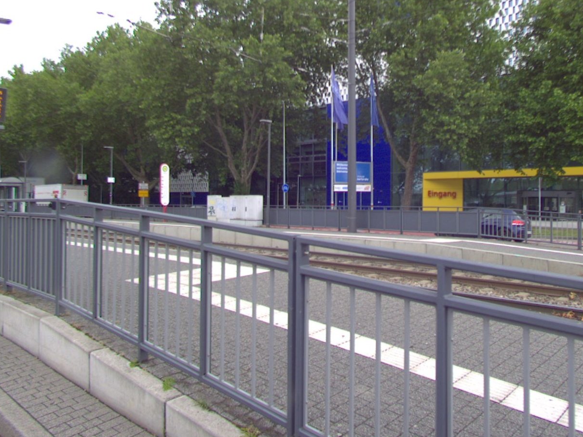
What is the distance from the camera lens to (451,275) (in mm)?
10431

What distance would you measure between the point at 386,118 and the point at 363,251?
2760 cm

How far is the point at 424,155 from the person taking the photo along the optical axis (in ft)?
130

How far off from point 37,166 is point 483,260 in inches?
3390

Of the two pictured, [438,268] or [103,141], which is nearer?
[438,268]

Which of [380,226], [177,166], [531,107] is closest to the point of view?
[380,226]

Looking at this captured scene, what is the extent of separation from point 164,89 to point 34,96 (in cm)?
1653

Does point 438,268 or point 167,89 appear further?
point 167,89

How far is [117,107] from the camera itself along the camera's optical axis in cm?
4453

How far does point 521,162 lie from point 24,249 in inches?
1313

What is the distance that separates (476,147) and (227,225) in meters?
21.3

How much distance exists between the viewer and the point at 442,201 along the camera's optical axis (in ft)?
182

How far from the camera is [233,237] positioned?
59.2 ft

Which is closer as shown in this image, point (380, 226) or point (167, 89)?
point (380, 226)

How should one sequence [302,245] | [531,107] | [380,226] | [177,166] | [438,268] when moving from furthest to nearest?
[177,166]
[531,107]
[380,226]
[302,245]
[438,268]

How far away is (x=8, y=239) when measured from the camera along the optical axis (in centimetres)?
514

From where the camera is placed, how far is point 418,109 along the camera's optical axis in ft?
108

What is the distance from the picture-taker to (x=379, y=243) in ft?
43.5

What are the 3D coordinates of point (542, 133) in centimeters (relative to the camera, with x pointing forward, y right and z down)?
(2988, 1631, -535)

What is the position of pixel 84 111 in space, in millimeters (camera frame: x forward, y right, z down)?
(44962, -18808, -9506)

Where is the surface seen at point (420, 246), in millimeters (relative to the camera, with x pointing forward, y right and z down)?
(12358, 3367, 707)

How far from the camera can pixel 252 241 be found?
17.3m

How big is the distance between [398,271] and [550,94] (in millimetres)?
22255
